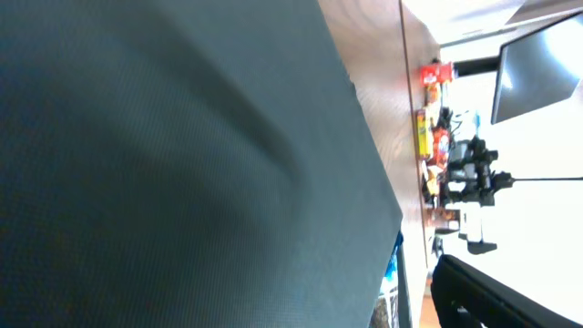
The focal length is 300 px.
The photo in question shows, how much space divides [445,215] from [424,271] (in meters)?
0.194

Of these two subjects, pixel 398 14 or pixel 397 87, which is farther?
pixel 398 14

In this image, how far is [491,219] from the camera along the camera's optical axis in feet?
4.593

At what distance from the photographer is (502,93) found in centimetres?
138.7

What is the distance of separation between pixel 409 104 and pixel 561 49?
38.45 inches

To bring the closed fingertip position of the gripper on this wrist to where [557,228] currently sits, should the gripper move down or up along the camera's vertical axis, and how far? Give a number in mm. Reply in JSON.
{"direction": "down", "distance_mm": 301}

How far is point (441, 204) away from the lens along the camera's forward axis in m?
1.341

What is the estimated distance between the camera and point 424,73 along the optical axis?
104.5cm

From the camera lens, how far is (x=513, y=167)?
5.481 feet

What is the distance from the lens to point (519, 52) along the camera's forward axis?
119.5 cm

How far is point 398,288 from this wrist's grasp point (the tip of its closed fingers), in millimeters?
158

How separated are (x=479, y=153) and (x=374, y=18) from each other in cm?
132.2

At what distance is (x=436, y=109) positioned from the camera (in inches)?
44.78

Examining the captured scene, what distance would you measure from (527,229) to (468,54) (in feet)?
3.853

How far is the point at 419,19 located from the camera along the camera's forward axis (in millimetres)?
1149

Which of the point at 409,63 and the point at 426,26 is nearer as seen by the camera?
the point at 409,63

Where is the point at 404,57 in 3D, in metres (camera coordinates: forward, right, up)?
(0.785, 0.296, 0.283)

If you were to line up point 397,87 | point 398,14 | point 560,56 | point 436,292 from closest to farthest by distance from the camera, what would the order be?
point 436,292
point 397,87
point 398,14
point 560,56

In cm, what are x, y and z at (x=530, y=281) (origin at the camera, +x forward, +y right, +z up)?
(157.5, 127.4, -63.0)

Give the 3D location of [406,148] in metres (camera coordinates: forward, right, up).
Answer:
(0.743, 0.284, 0.038)

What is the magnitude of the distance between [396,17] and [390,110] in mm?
286

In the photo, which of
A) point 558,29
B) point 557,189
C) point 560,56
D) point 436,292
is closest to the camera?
point 436,292

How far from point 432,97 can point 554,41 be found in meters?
0.592

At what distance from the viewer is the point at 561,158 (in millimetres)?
1556

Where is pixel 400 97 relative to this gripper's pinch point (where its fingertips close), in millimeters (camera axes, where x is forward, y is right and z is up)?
(610, 255, 194)

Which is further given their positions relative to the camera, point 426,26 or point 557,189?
point 557,189
